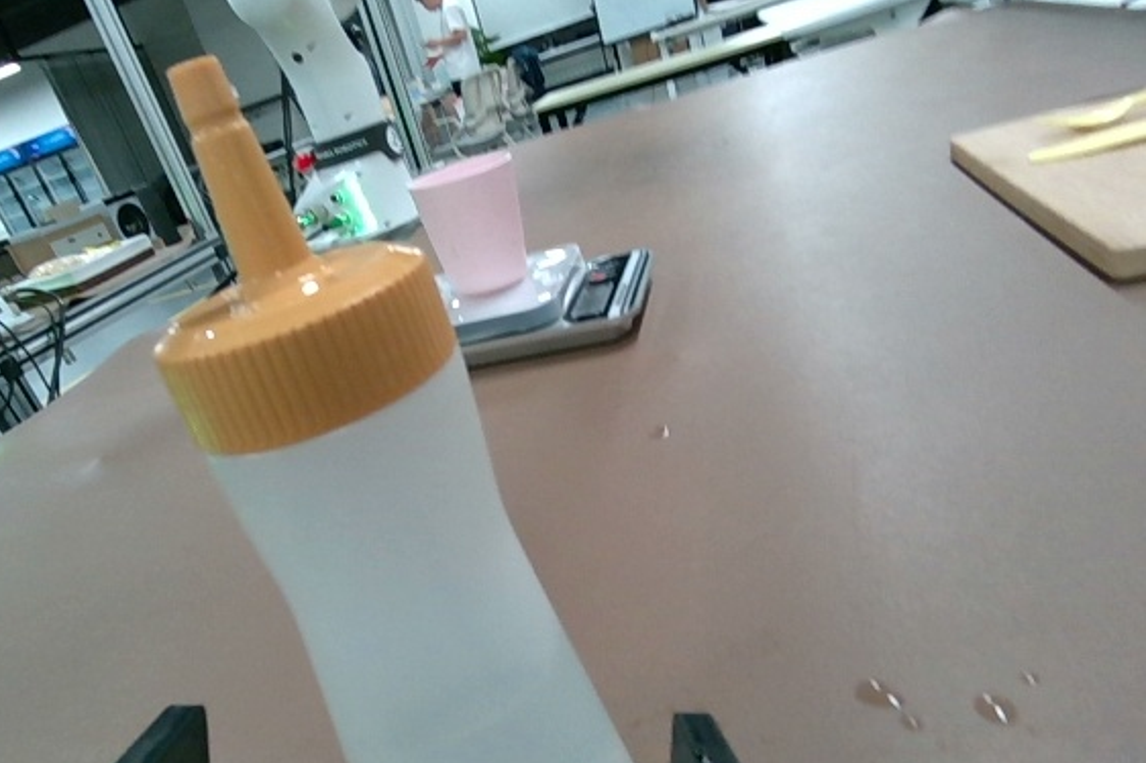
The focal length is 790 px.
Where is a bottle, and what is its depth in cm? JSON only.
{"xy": [319, 384], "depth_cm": 12.1}
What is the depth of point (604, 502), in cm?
34.9
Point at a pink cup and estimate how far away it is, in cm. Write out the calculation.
Location: (467, 202)
Edges: (432, 241), (519, 212)
Apparent span = √((519 − 432)² + (241 − 212)²) = 92 px
True span ≈ 6.4 cm
Distance = focal length × true span ÷ apparent span = 790 × 6.4 ÷ 92 = 55.0 cm
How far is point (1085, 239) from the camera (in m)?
0.415
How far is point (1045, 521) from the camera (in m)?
0.258
